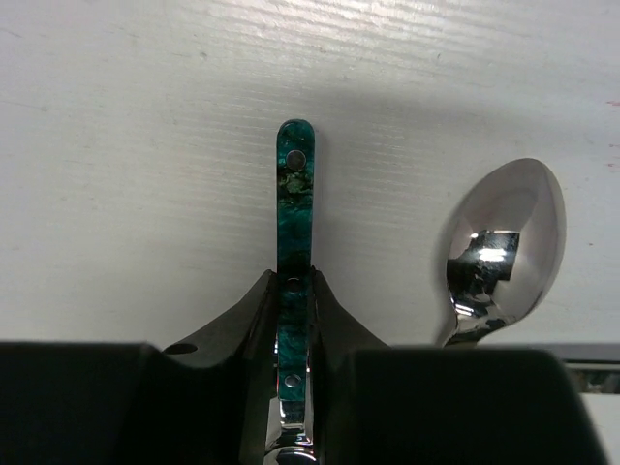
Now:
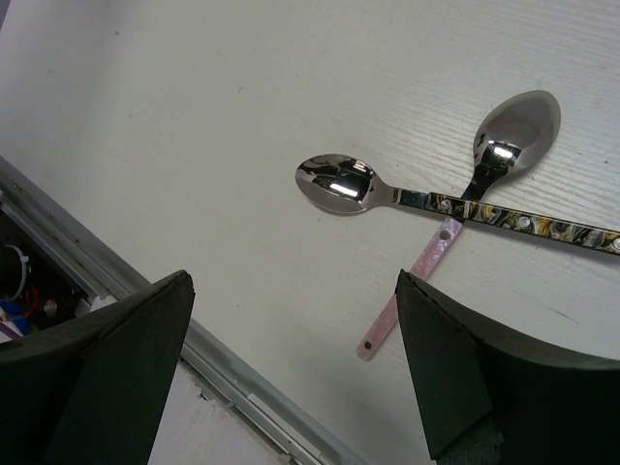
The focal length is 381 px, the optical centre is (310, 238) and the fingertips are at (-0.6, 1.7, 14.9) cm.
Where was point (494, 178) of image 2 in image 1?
[487, 329]
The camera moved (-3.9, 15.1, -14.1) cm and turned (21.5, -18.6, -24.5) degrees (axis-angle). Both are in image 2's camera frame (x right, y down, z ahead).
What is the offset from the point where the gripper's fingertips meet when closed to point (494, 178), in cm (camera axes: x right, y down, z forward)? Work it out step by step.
In image 1: (487, 329)
Lens distortion: small
Corrected for the turn = (487, 329) rotated by (-21.5, 18.6, 24.5) degrees = (618, 701)
Disparity in y = 701 − 178 = 523 px
Pixels from centre = 701 − 238 = 463 px
Depth = (focal length × move down − pixels from centre × move ahead) / disparity = (381 × 15.1 − 463 × (-14.1)) / 523 = (5753.1 − (-6528.3)) / 523 = 12281.4 / 523 = 23.5 cm
Right of the camera ≈ 11.5 cm
Down from the camera ≈ -3.7 cm
Offset = (right, down, depth) − fingertips = (11.5, -3.7, 23.5) − (-0.6, 1.7, 14.9) = (12.1, -5.4, 8.6) cm
If I closed now, would that point be between the fingertips? no
